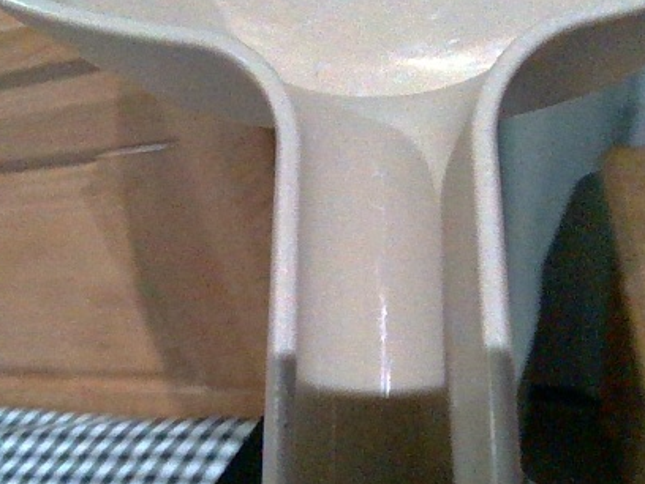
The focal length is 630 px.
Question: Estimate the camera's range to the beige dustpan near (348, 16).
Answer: around 16.7 cm

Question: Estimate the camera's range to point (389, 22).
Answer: around 16.4 cm

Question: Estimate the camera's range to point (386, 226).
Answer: around 10.1 cm

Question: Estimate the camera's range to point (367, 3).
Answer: around 16.7 cm

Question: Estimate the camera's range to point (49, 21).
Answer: around 9.9 cm

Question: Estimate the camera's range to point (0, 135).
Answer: around 48.2 cm

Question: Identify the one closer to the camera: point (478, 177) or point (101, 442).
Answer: point (478, 177)

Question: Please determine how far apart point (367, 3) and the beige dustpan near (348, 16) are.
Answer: around 0.6 cm

